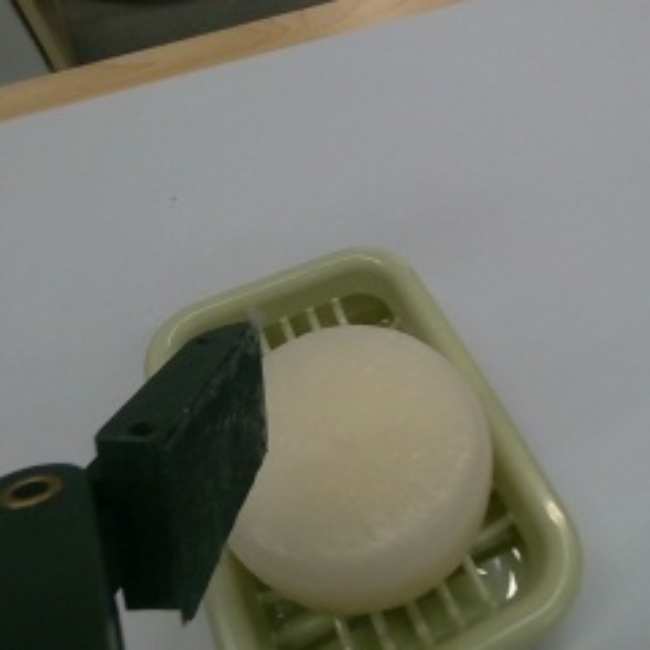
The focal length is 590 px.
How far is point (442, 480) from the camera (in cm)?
13.0
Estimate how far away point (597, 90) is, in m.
0.284
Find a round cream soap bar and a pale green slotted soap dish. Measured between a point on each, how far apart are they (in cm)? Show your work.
Round cream soap bar: at (369, 469), depth: about 12.9 cm
Pale green slotted soap dish: at (545, 543), depth: about 13.9 cm
Offset in the image plane: about 4.6 cm
Depth offset = 13.9 - 12.9 = 1.0 cm
Total distance = sqrt(offset in the image plane^2 + depth offset^2) = sqrt(4.6^2 + 1.0^2) = 4.7 cm
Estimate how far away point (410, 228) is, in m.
0.236
